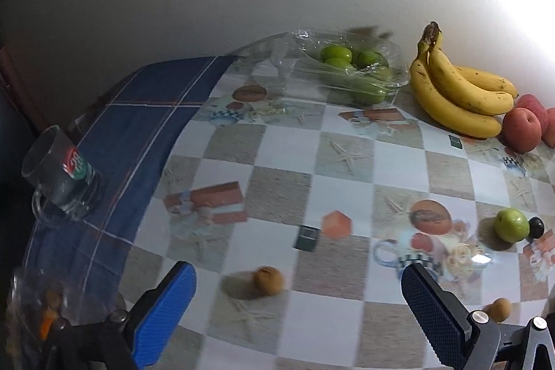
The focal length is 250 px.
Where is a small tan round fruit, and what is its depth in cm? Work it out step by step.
Pixel: (268, 279)
Endpoints: (260, 267), (277, 293)
Span in pixels = √((277 − 260)² + (293 − 267)²) = 31 px
Actual span ≈ 2.6 cm
Distance from the camera = focal length × actual span / span in pixels = 250 × 2.6 / 31 = 21.0 cm
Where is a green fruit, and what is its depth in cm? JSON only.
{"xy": [333, 51], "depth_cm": 35.5}
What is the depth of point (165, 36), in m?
0.399
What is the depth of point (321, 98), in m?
0.341
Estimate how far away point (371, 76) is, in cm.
29.4
